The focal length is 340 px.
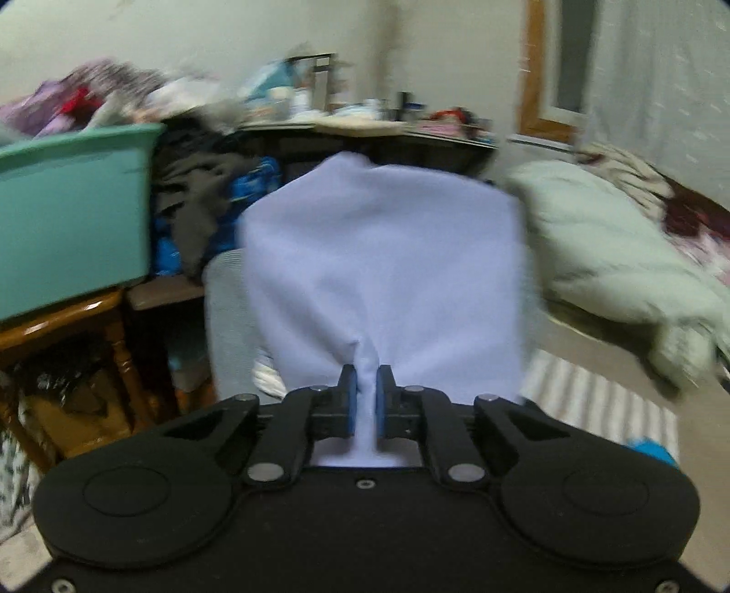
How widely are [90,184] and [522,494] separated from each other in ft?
2.058

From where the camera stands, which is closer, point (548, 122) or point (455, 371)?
point (455, 371)

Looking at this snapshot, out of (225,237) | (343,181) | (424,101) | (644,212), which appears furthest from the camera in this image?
(424,101)

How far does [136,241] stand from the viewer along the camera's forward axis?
1.640 feet

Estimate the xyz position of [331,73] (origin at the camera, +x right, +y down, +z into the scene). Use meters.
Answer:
(-0.114, -0.716, 0.933)

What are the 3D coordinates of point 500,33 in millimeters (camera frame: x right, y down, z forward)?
(574, -1115, 1052)

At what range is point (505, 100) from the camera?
1172 mm

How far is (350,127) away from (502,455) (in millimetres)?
678

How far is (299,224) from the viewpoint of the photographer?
0.553ft

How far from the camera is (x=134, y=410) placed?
1.949 feet

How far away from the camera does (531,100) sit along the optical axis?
43.88 inches

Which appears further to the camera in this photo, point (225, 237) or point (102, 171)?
point (225, 237)

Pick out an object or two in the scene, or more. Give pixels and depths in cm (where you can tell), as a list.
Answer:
- teal tub (69,215)
- pale lilac garment (383,265): 16.9 cm
- cluttered desk (365,123): 63.5 cm
- wooden stool (82,329): 46.5 cm

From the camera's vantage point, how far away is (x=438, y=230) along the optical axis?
0.180 m

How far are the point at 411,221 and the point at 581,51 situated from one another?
4.758ft

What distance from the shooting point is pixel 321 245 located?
0.551ft

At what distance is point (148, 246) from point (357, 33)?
52.01 inches

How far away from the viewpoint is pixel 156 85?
54.1cm
